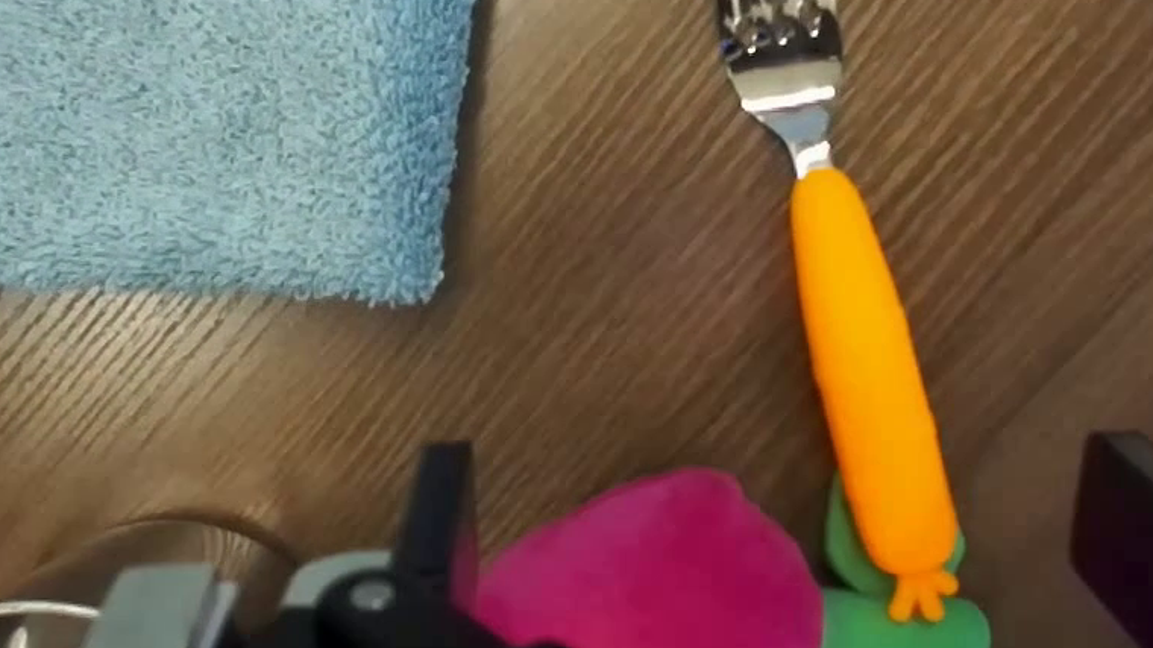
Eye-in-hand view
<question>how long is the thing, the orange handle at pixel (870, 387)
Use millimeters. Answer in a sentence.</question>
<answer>The actual length of the orange handle at pixel (870, 387) is close to 97 mm.</answer>
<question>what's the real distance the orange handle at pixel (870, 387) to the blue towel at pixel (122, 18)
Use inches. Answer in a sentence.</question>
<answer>The actual distance between the orange handle at pixel (870, 387) and the blue towel at pixel (122, 18) is close to 6.8 in.</answer>
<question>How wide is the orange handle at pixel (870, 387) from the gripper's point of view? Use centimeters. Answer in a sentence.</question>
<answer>Edge to edge, the orange handle at pixel (870, 387) spans 2.0 cm.</answer>
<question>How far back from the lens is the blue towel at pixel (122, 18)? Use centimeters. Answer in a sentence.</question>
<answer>The z-distance from the camera to the blue towel at pixel (122, 18) is 23.1 cm.</answer>
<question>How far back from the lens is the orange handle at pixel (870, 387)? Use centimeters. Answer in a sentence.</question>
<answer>The distance from the camera to the orange handle at pixel (870, 387) is 22.8 cm.</answer>
